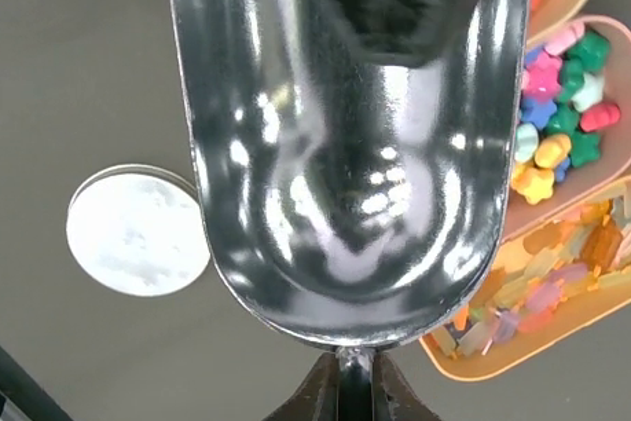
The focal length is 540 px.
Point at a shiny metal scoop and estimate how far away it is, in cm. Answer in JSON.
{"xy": [352, 175], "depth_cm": 10.1}
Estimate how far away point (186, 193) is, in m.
0.314
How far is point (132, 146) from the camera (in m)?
0.303
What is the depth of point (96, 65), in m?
0.278
